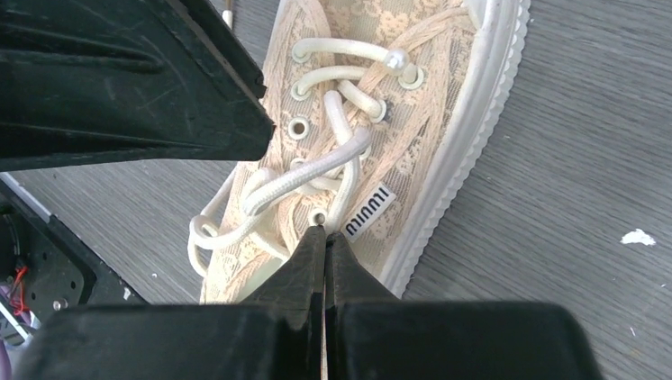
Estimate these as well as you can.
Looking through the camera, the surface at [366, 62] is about 146 mm away.
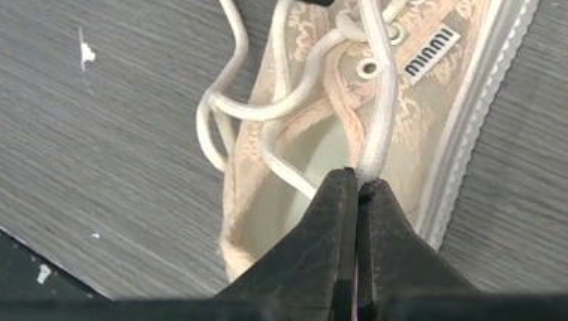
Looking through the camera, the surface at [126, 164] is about 325 mm away.
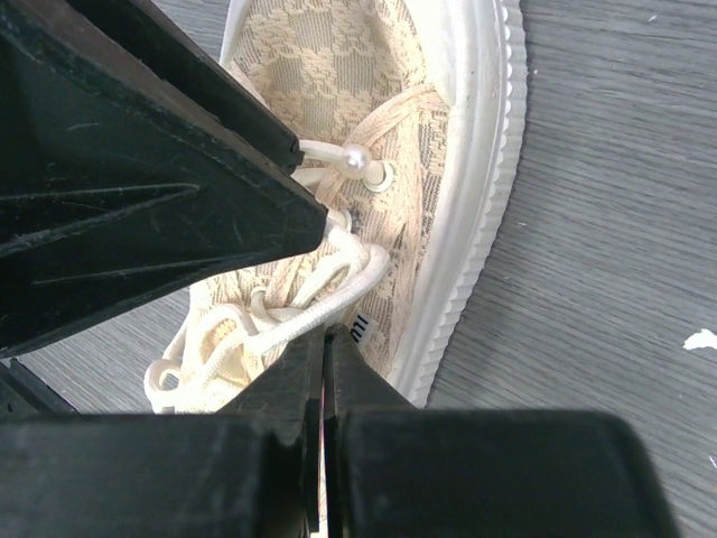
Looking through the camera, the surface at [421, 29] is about 125 mm away.
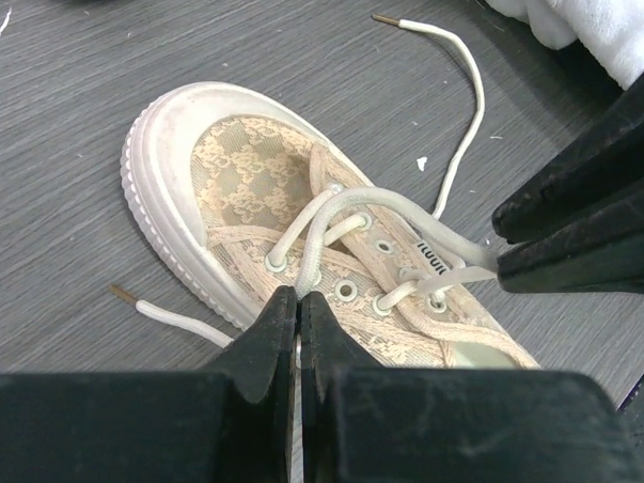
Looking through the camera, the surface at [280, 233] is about 192 mm away.
